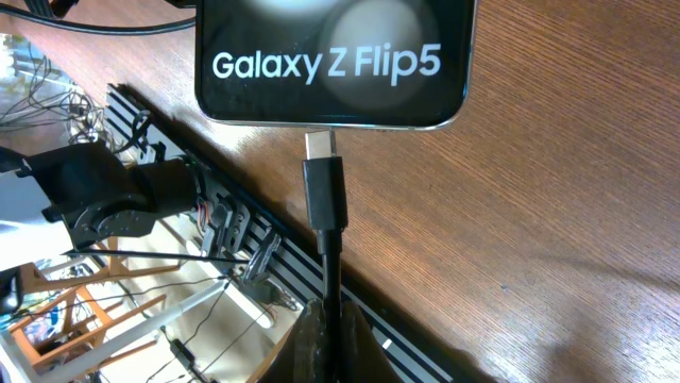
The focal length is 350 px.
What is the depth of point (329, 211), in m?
0.090
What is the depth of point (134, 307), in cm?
232.3
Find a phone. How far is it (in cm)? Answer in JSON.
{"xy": [332, 63], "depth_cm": 8.1}
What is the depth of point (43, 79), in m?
2.021
